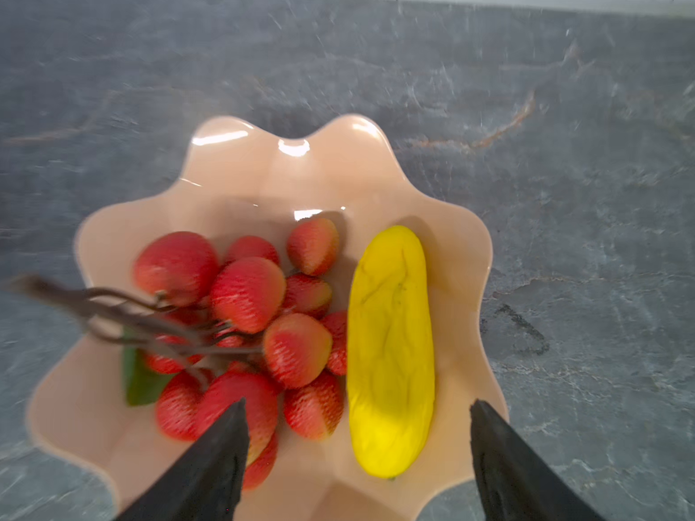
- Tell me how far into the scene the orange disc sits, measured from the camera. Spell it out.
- not found
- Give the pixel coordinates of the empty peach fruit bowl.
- not visible
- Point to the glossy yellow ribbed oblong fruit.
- column 388, row 351
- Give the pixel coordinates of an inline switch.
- inline switch not found
